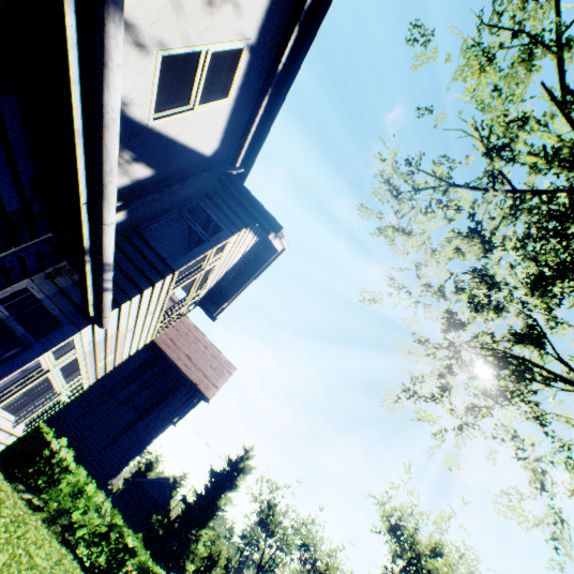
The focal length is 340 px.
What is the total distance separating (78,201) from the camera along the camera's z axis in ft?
10.4

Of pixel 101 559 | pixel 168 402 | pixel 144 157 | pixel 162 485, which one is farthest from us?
pixel 162 485

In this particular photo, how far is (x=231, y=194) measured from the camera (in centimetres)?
768

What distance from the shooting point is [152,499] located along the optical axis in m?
38.2

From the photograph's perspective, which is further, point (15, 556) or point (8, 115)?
point (15, 556)

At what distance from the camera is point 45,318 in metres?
5.77

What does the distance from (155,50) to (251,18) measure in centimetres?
148

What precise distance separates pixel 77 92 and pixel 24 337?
439 cm

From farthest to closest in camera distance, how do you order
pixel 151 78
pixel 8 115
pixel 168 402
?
pixel 168 402 > pixel 151 78 > pixel 8 115

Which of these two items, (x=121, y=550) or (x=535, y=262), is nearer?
(x=535, y=262)

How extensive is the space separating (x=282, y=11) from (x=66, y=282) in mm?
5254

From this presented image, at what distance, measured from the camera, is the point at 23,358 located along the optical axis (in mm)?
5103

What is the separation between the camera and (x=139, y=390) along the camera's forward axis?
17272 millimetres

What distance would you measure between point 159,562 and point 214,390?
24843 millimetres

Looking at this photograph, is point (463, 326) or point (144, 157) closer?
point (144, 157)

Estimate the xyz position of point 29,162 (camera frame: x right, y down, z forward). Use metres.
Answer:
(-2.81, -1.36, 3.96)

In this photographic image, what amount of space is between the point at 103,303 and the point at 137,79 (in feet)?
8.96

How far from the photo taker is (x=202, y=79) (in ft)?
16.1

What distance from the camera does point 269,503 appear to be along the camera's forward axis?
59177 mm

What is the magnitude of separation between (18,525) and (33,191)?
296 inches

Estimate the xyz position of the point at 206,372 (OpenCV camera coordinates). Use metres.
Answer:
(-4.77, 5.11, 20.48)

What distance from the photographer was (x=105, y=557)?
11.8 meters

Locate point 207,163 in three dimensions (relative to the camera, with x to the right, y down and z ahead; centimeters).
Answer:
(-153, -238, 682)
